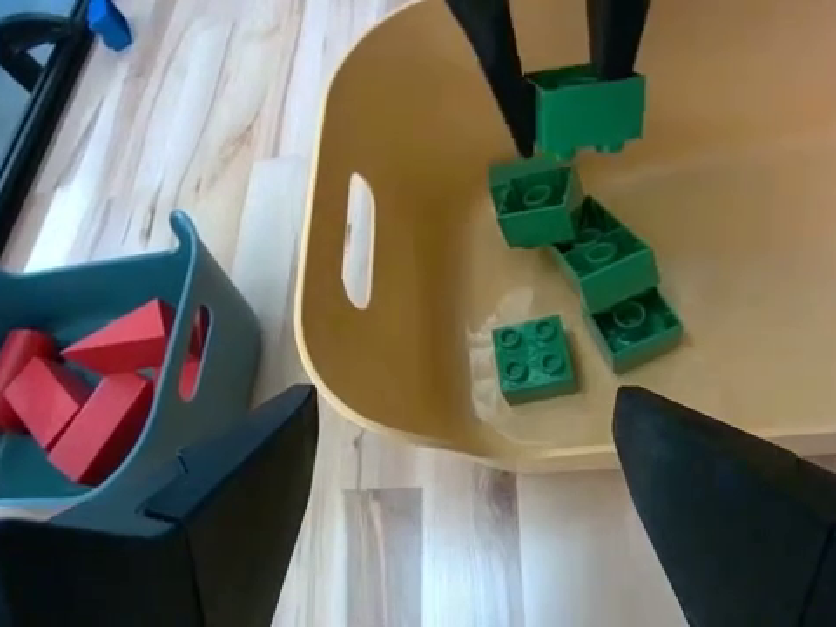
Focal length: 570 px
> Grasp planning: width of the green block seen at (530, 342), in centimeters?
3.2
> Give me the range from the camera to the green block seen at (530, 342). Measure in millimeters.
258
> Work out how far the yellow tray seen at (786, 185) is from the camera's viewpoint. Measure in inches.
10.6
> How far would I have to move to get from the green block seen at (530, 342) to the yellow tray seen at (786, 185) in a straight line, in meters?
0.147
